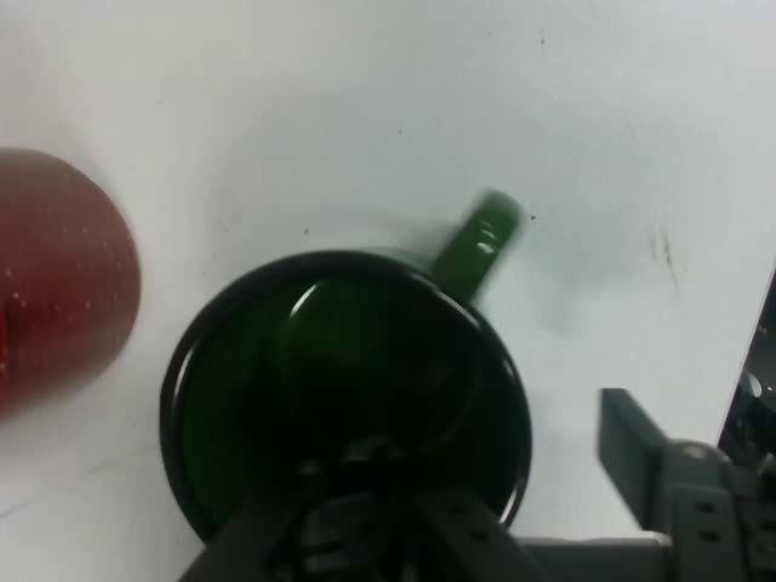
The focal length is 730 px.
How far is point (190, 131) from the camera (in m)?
0.256
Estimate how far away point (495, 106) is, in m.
0.243
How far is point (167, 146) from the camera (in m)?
0.258
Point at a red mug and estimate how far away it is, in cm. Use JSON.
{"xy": [68, 257], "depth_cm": 21.8}
